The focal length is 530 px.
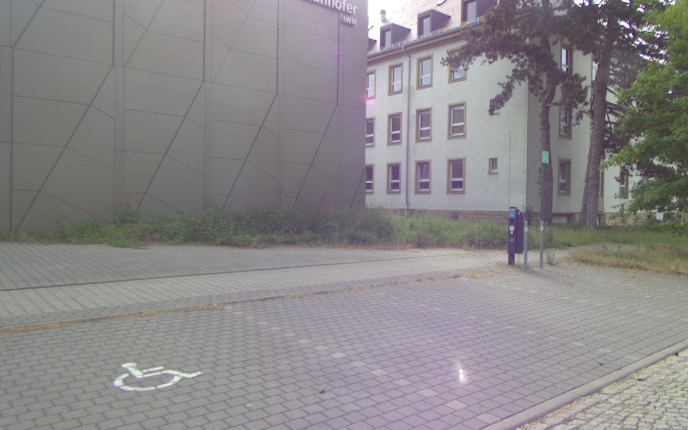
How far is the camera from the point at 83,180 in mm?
15943

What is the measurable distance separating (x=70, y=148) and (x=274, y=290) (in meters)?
10.2

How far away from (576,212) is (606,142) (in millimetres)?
4820

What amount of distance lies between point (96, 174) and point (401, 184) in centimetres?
2427

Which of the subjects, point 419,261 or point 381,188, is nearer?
point 419,261

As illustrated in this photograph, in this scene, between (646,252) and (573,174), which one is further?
(573,174)

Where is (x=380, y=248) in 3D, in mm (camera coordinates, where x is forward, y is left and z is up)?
(14870, -1037, -904)

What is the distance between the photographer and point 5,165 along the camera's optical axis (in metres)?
14.8

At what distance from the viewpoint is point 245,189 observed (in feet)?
62.1

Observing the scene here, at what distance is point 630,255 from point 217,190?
1283cm

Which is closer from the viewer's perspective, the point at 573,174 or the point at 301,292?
the point at 301,292

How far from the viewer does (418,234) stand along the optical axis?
16306mm

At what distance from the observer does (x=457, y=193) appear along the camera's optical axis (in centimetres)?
3349

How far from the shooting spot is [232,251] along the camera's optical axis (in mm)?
13252

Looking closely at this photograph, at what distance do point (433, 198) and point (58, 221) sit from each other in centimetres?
2445

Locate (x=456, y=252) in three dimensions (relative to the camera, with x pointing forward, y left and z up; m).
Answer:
(14.54, -3.12, -1.01)

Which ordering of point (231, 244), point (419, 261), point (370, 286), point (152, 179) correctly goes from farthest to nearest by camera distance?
point (152, 179)
point (231, 244)
point (419, 261)
point (370, 286)

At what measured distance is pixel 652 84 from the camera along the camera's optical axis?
1401cm

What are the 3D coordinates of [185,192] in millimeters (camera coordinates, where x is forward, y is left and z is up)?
(17701, 5054, 692)

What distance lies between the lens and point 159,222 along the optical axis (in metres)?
15.5

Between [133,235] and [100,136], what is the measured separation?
3.48 metres

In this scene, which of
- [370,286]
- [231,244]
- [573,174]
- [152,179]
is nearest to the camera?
[370,286]

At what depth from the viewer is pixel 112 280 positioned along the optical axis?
9195 millimetres
